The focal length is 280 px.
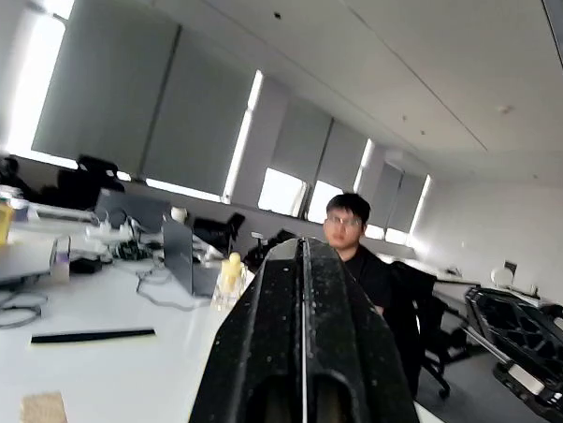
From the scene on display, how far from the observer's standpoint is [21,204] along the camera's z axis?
132.7cm

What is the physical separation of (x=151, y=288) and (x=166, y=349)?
0.344 metres

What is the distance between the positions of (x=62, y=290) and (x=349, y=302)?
96.0cm

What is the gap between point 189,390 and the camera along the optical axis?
52.3cm

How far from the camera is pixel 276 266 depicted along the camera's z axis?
0.071 meters

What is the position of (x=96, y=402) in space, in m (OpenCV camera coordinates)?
(-0.293, 0.304, 0.447)

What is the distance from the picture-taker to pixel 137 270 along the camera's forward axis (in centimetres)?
105.7

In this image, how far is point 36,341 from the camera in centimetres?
55.7

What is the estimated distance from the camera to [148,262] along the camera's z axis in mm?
1178

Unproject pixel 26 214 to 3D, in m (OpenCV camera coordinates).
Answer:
(-1.125, 0.017, 1.314)

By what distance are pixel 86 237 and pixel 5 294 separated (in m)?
0.647

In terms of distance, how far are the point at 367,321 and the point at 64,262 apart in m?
0.993

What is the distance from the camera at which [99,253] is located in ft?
3.640

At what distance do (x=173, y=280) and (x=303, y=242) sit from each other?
107.3cm

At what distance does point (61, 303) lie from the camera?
716 millimetres

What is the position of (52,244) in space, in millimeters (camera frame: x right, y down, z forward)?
(-693, 103, 896)

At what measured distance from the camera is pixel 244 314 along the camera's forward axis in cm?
6.1

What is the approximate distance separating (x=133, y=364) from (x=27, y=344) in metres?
0.192
